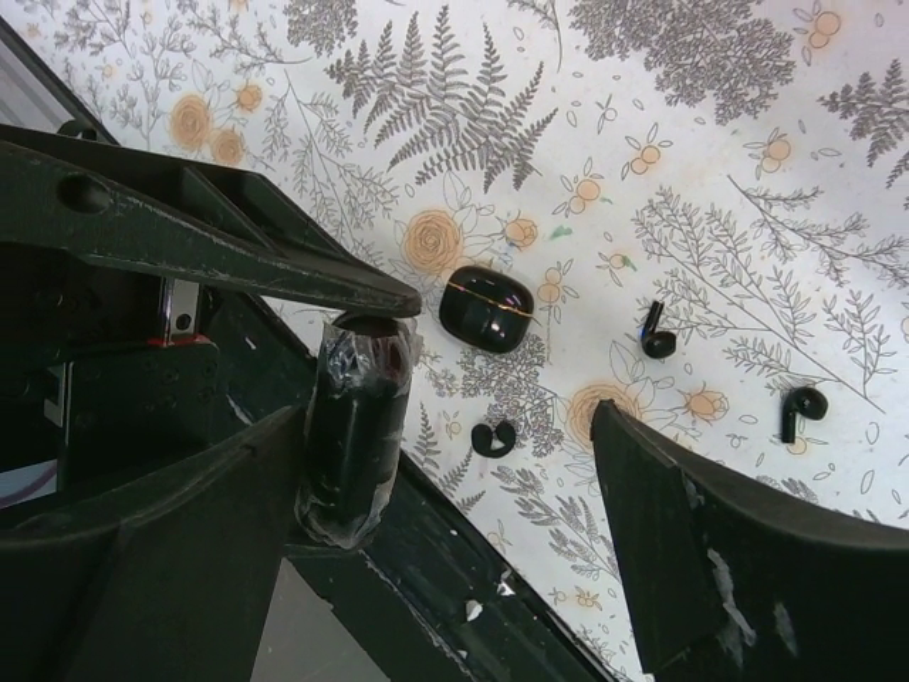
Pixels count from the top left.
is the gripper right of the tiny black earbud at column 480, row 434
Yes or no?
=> No
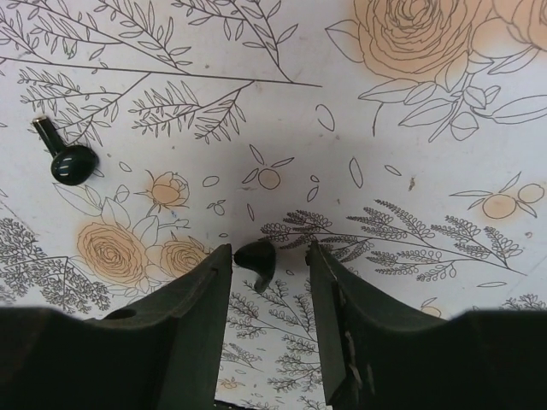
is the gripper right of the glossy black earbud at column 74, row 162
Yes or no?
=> Yes
